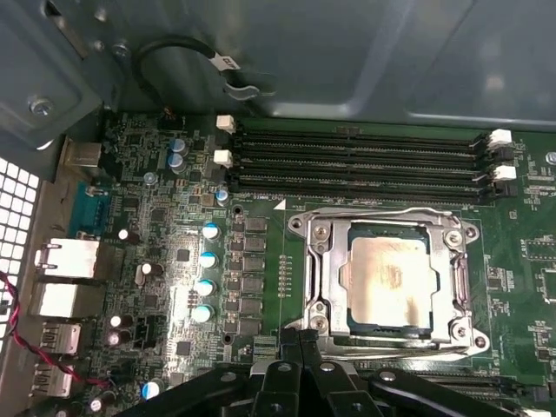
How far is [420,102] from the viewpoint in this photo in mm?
183

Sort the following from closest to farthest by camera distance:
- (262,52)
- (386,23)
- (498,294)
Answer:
1. (386,23)
2. (262,52)
3. (498,294)

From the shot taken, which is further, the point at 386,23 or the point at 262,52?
the point at 262,52

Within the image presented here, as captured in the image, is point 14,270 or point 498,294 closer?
point 14,270

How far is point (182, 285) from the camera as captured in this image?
177mm

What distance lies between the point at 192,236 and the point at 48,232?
0.216 feet

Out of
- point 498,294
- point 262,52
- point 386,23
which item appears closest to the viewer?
point 386,23

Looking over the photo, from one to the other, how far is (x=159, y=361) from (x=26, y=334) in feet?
0.191

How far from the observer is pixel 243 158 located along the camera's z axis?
7.58 inches

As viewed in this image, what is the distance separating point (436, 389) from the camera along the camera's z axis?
100 millimetres

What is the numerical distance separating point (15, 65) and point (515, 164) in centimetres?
23.9

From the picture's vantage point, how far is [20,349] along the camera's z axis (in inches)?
5.58

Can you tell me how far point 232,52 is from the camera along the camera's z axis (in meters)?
0.157

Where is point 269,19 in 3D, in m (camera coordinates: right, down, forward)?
(-0.002, -0.077, 0.138)

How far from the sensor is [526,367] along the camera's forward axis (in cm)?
16.9

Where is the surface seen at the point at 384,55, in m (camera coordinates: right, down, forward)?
(0.048, -0.069, 0.151)

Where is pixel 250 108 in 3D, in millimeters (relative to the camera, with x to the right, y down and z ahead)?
(-14, -59, 196)

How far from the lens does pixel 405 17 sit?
0.130 metres

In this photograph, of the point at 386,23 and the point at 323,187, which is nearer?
the point at 386,23

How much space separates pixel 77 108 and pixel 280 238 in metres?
0.110

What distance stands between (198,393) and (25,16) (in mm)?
125

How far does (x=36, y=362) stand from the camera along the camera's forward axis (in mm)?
151

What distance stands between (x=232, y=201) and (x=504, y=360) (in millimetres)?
160
